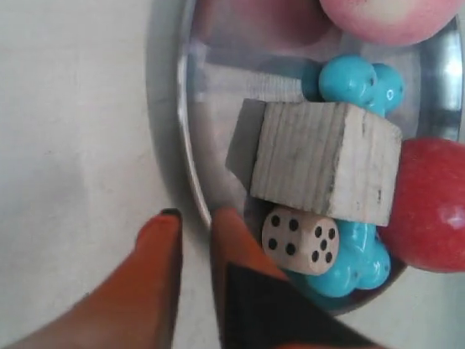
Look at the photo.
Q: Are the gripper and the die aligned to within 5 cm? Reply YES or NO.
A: NO
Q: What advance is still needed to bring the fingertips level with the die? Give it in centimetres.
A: Around 6.8 cm
